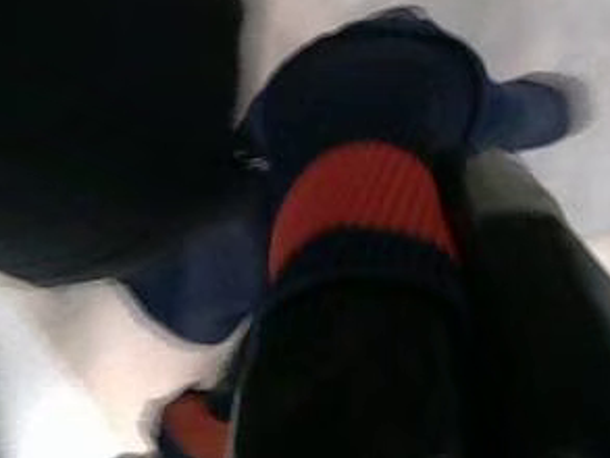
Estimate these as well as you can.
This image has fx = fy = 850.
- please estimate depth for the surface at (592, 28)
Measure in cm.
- Approx. 63.4 centimetres.
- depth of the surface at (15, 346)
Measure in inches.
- Approx. 26.0 inches.
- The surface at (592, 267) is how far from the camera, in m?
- Approx. 0.067 metres.
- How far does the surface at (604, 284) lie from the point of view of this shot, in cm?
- Approx. 6.6 centimetres.
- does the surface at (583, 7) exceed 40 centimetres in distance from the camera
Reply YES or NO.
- YES.
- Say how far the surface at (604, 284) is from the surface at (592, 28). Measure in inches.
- Approx. 24.4 inches.
